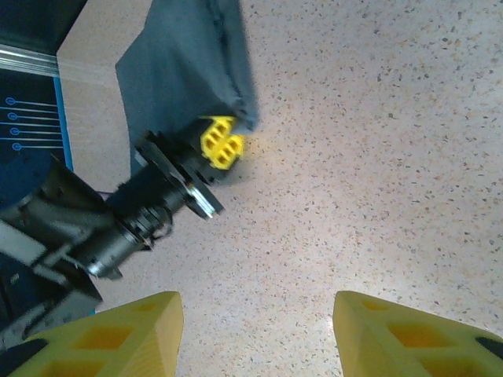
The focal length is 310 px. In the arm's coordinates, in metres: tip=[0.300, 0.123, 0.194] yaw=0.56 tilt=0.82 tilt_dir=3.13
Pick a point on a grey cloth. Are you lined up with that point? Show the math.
Grey cloth: at (184, 71)
Spot straight below the gripper: (421, 226)
Error right in the image ≈ -0.245 m
Error up in the image ≈ 0.163 m
Image right, in the arm's axes = (cos(yaw), sin(yaw)) = (cos(0.56), sin(0.56)) = (0.847, 0.531)
Image up, in the arm's axes = (-sin(yaw), cos(yaw)) = (-0.531, 0.847)
Move = error right * image right + error up * image up = -0.245 * (0.847, 0.531) + 0.163 * (-0.531, 0.847) = (-0.294, 0.008) m
Target = tip + move = (0.300, 0.123) + (-0.294, 0.008) = (0.006, 0.131) m
Distance to move = sqrt((-0.294)^2 + 0.008^2) = 0.294 m
Lined up (within 0.02 m)? 0.294 >= 0.02, so no
